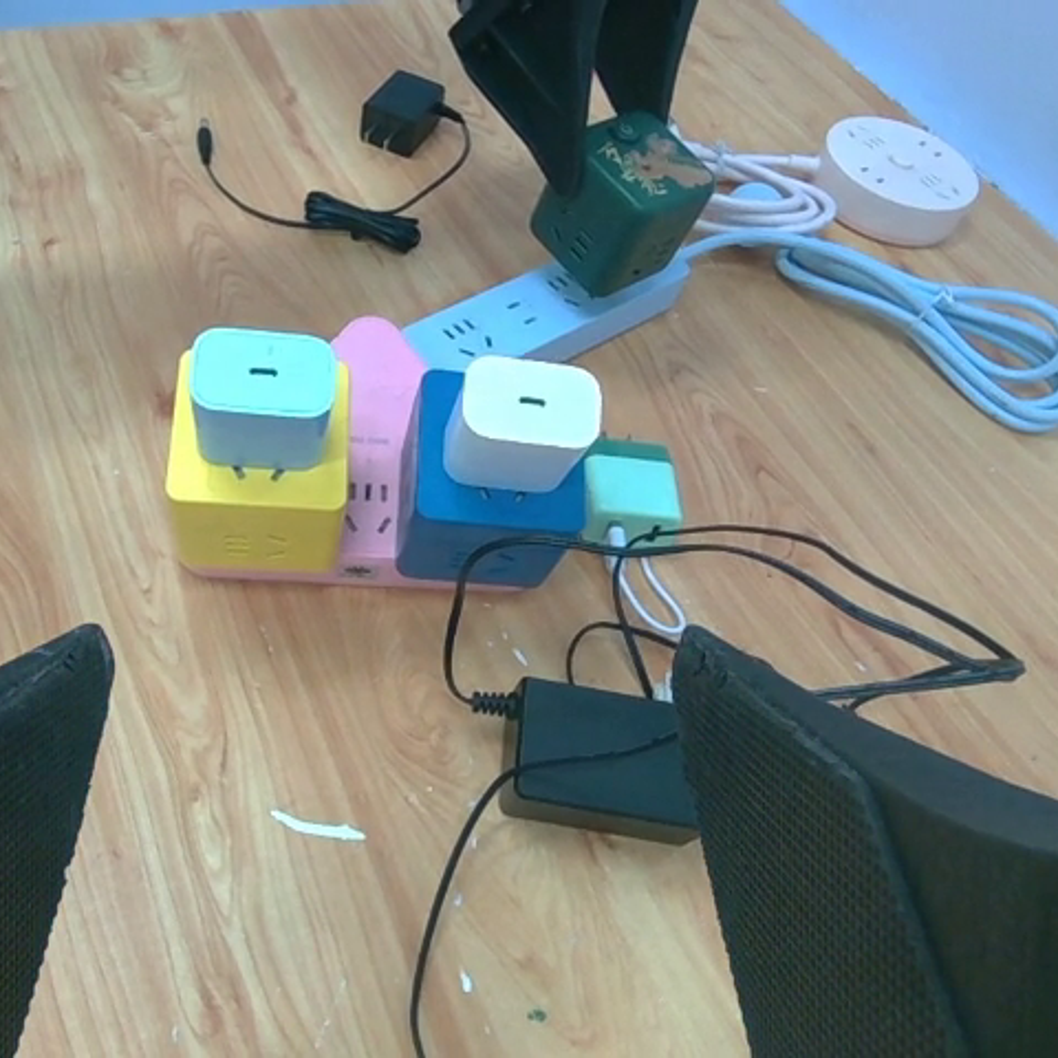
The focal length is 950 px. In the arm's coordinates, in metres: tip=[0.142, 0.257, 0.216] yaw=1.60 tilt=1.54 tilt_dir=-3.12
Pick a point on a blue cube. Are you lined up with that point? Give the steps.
Blue cube: at (452, 516)
Going straight down, the gripper lands at: (310, 967)
Offset right in the picture ≈ 0.033 m
Offset up in the picture ≈ 0.122 m
Picture right, in the arm's axes = (cos(yaw), sin(yaw)) = (cos(1.60), sin(1.60)) = (-0.029, 1.000)
Picture up, in the arm's axes = (-sin(yaw), cos(yaw)) = (-1.000, -0.029)
Move = offset right · picture right + offset up · picture up = 0.033 · (-0.029, 1.000) + 0.122 · (-1.000, -0.029) = (-0.123, 0.029) m
New position = tip + move = (0.142, 0.257) + (-0.123, 0.029) = (0.019, 0.286) m
Distance to move = √((-0.123)² + 0.029²) = 0.126 m
Lined up (within 0.02 m)? 0.126 ≥ 0.02, so no
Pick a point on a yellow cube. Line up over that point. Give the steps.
Yellow cube: at (258, 519)
Going straight down, the gripper lands at: (310, 967)
Offset right in the picture ≈ -0.031 m
Offset up in the picture ≈ 0.120 m
Picture right, in the arm's axes = (cos(yaw), sin(yaw)) = (cos(1.60), sin(1.60)) = (-0.029, 1.000)
Picture up, in the arm's axes = (-sin(yaw), cos(yaw)) = (-1.000, -0.029)
Move = offset right · picture right + offset up · picture up = -0.031 · (-0.029, 1.000) + 0.120 · (-1.000, -0.029) = (-0.119, -0.034) m
New position = tip + move = (0.142, 0.257) + (-0.119, -0.034) = (0.023, 0.223) m
Distance to move = √((-0.119)² + (-0.034)²) = 0.124 m
Already lined up (within 0.02 m)? 0.124 ≥ 0.02, so no
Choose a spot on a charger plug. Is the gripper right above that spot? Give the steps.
Charger plug: at (620, 794)
Going straight down, the gripper lands at: (310, 967)
Offset right in the picture ≈ 0.101 m
Offset up in the picture ≈ 0.052 m
Picture right, in the arm's axes = (cos(yaw), sin(yaw)) = (cos(1.60), sin(1.60)) = (-0.029, 1.000)
Picture up, in the arm's axes = (-sin(yaw), cos(yaw)) = (-1.000, -0.029)
Move = offset right · picture right + offset up · picture up = 0.101 · (-0.029, 1.000) + 0.052 · (-1.000, -0.029) = (-0.055, 0.099) m
New position = tip + move = (0.142, 0.257) + (-0.055, 0.099) = (0.087, 0.356) m
Distance to move = √((-0.055)² + 0.099²) = 0.113 m
Lined up (within 0.02 m)? 0.113 ≥ 0.02, so no
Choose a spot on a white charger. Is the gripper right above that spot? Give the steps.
White charger: at (530, 406)
Going straight down, the gripper lands at: (310, 967)
Offset right in the picture ≈ 0.049 m
Offset up in the picture ≈ 0.130 m
Picture right, in the arm's axes = (cos(yaw), sin(yaw)) = (cos(1.60), sin(1.60)) = (-0.029, 1.000)
Picture up, in the arm's axes = (-sin(yaw), cos(yaw)) = (-1.000, -0.029)
Move = offset right · picture right + offset up · picture up = 0.049 · (-0.029, 1.000) + 0.130 · (-1.000, -0.029) = (-0.131, 0.045) m
New position = tip + move = (0.142, 0.257) + (-0.131, 0.045) = (0.011, 0.302) m
Distance to move = √((-0.131)² + 0.045²) = 0.139 m
Lined up (within 0.02 m)? 0.139 ≥ 0.02, so no
